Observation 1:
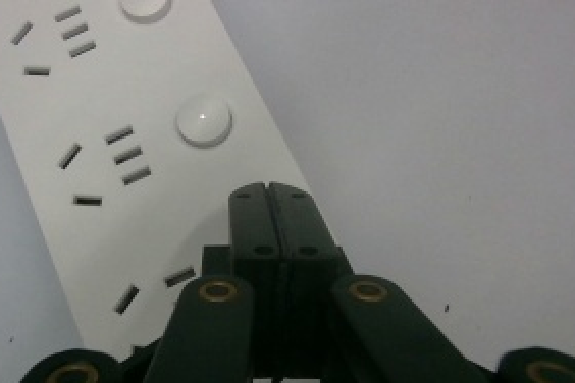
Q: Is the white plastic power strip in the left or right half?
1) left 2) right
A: 1) left
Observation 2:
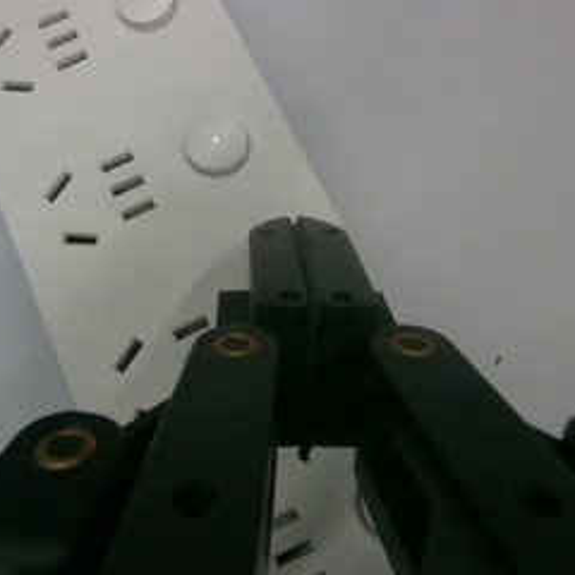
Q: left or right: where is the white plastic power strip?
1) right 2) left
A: 2) left
